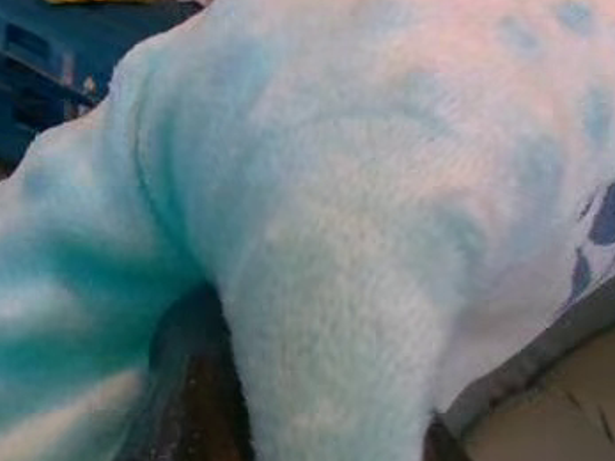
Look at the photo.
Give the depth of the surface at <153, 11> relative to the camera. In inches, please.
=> 43.5
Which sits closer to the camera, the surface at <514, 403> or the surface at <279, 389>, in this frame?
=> surface at <279, 389>
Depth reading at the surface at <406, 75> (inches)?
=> 3.1
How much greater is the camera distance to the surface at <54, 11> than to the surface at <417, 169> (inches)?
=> 41.0
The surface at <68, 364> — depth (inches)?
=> 3.7
